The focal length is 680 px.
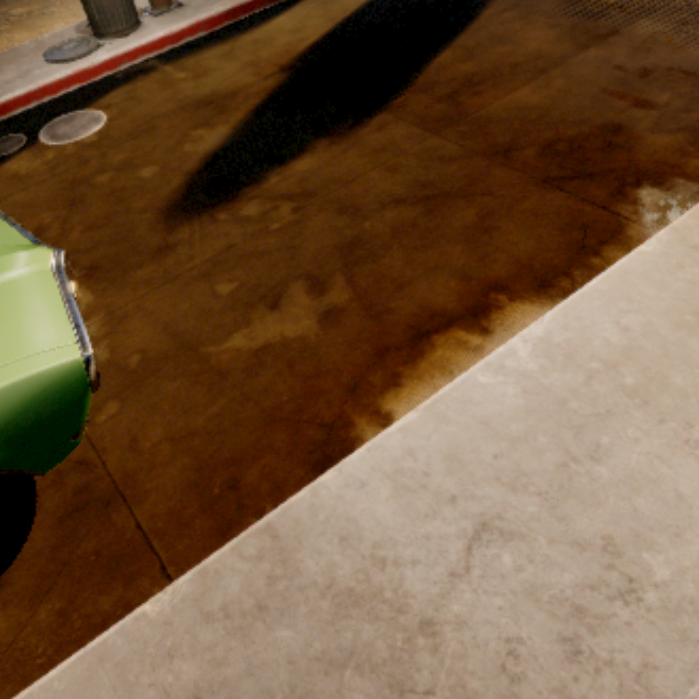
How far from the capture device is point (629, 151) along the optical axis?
487cm

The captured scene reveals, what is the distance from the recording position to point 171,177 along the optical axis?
541cm

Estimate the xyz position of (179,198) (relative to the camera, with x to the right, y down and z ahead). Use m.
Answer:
(-1.35, -1.20, 5.17)

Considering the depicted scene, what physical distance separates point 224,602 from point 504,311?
2.19 meters

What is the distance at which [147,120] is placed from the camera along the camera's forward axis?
6.20 m

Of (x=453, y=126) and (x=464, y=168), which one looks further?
(x=453, y=126)

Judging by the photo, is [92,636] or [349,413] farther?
[349,413]

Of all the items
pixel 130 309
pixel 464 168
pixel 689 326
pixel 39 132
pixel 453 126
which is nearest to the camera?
pixel 689 326

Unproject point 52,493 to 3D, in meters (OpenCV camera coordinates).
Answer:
(-1.52, 0.72, 3.40)

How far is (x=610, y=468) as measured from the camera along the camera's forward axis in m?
2.97

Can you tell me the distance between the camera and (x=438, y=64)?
6.21 m

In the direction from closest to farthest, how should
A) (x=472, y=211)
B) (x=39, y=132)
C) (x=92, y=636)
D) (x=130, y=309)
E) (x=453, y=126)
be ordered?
1. (x=92, y=636)
2. (x=130, y=309)
3. (x=472, y=211)
4. (x=453, y=126)
5. (x=39, y=132)

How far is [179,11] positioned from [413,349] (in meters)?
6.02

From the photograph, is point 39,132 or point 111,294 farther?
point 39,132

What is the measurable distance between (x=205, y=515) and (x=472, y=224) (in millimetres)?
2542

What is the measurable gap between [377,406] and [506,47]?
4326mm

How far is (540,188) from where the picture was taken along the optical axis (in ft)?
15.4

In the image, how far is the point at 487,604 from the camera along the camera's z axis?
104 inches

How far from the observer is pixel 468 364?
3696 millimetres

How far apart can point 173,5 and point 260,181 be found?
411 centimetres

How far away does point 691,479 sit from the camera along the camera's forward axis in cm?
290

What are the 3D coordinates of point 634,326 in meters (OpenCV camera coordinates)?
(1.38, -0.13, 3.49)

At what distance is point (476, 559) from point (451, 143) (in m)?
3.52
